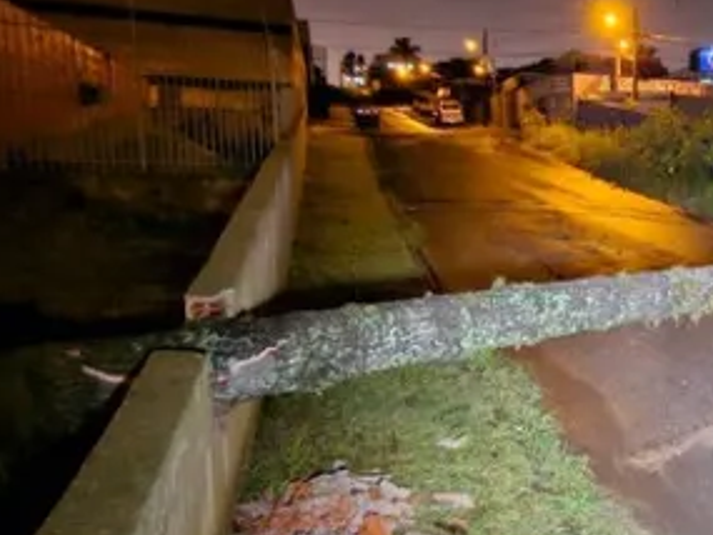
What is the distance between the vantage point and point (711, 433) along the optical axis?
488 cm

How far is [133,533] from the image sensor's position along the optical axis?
2.54 metres

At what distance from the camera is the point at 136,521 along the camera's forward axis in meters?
2.59

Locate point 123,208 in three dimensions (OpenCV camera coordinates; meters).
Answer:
(-2.13, -0.64, 10.56)

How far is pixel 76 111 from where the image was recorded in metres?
13.6

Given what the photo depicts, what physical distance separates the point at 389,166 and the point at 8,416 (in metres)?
14.3

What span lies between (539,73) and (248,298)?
34198 millimetres

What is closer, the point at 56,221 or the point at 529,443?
the point at 529,443

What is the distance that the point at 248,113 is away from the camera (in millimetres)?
15752

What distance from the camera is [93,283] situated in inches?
288

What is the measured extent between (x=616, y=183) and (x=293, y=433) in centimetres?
1296

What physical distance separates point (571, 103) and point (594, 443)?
91.4 feet

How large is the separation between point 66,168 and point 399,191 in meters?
4.64

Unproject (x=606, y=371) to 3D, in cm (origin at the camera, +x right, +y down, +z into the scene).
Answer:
(186, 78, 609)

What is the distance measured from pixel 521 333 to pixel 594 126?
2234 centimetres

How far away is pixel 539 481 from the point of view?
4.32 metres

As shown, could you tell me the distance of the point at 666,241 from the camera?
400 inches

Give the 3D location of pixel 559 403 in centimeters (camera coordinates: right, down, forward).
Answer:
(135, 91, 553)

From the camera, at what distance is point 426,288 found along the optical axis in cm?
772
